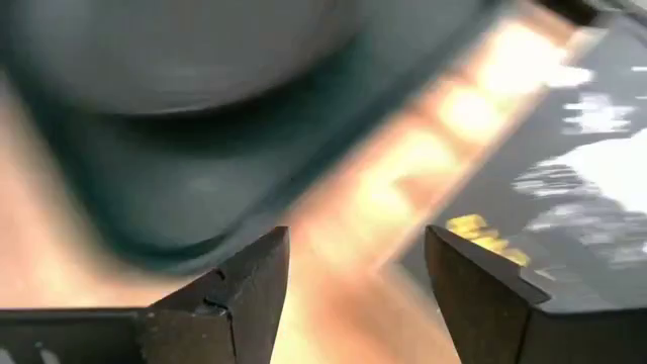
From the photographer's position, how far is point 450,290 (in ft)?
0.28

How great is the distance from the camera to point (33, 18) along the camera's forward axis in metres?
0.27

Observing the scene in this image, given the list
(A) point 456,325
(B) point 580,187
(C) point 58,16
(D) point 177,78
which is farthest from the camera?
(C) point 58,16

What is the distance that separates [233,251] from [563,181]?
191mm

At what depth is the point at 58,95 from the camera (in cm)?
24.4

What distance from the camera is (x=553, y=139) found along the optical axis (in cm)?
18.7

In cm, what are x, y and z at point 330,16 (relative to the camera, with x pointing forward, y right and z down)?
(25.3, -0.1, -12.9)

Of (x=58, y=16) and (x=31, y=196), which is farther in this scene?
(x=58, y=16)

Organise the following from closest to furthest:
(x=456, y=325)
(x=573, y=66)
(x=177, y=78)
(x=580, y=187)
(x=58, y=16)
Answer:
(x=456, y=325), (x=580, y=187), (x=573, y=66), (x=177, y=78), (x=58, y=16)

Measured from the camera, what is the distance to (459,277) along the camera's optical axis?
0.267 ft

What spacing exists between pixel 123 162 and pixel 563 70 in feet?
0.96

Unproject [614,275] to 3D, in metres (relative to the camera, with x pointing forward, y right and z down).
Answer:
(0.161, 0.142, 0.047)

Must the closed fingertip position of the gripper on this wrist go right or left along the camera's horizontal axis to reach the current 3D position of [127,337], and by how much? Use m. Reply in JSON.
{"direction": "left", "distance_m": 0.032}

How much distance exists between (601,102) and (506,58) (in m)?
0.06

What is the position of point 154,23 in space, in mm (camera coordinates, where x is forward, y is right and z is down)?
(262, -144, -128)

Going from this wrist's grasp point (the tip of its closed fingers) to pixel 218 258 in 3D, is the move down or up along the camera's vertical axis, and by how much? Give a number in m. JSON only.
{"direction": "down", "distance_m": 0.027}

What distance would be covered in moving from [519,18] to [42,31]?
0.38 metres

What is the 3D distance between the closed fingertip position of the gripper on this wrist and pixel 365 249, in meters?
0.09

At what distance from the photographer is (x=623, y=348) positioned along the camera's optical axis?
0.04 metres

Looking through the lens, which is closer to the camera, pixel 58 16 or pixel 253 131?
pixel 253 131

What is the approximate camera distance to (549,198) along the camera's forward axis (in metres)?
0.17

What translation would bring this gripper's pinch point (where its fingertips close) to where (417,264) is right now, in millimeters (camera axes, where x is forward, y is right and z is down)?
(68, 36, 27)

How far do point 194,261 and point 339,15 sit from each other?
20.6 centimetres

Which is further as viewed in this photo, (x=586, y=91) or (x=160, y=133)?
(x=160, y=133)

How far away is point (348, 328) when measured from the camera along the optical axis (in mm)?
176

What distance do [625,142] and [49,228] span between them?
0.35m

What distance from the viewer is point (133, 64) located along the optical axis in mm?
248
